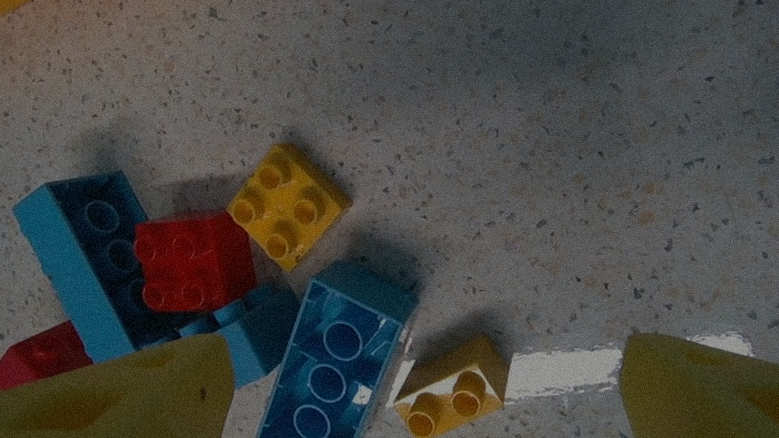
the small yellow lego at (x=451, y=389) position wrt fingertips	0.8 centimetres right; 5.3 centimetres down; 3.9 centimetres forward
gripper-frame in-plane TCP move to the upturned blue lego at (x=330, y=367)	2.9 centimetres left; 5.2 centimetres down
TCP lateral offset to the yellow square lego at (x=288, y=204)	4.4 centimetres left
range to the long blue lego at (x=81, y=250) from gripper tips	13.5 centimetres
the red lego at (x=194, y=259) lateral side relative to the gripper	left
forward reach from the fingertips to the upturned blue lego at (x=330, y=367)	4.6 centimetres
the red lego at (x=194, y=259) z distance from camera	16.9 centimetres
